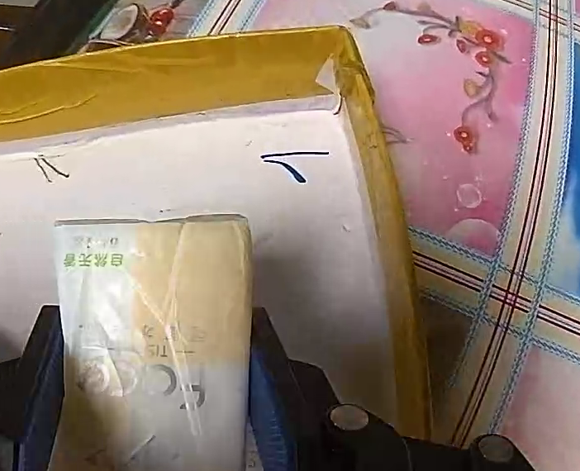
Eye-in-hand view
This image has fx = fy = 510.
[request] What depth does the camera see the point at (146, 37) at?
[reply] The point at (146, 37) sits about 0.210 metres away.
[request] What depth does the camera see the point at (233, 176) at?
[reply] The point at (233, 176) sits about 0.180 metres away.
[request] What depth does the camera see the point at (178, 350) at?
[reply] The point at (178, 350) sits about 0.104 metres away.
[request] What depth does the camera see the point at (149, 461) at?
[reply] The point at (149, 461) sits about 0.102 metres away.
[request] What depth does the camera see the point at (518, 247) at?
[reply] The point at (518, 247) sits about 0.172 metres away.
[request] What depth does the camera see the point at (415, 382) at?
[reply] The point at (415, 382) sits about 0.130 metres away.
